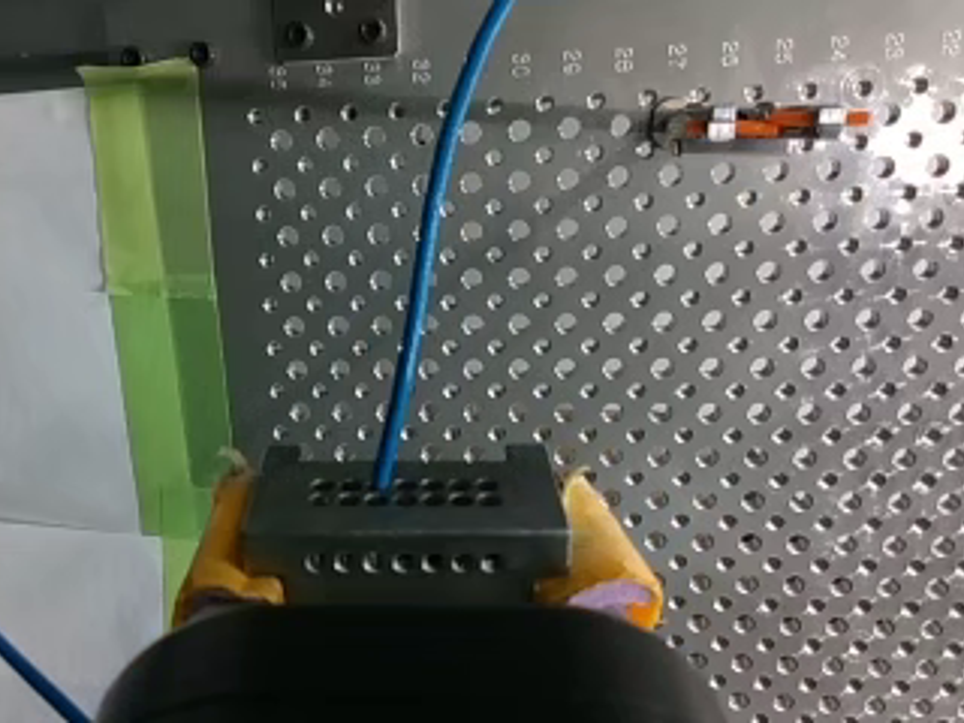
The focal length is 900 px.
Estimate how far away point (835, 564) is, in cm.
40.2
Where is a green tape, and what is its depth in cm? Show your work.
Pixel: (143, 97)
Edges: (139, 67), (193, 540)
Size in the image = √((193 − 139)² + (540 − 67)²) = 476 px
True size ≈ 21.7 cm
Depth = focal length × true size ÷ size in the image = 900 × 21.7 ÷ 476 = 41.0 cm
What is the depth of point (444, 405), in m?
0.41
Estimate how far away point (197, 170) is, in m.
0.39
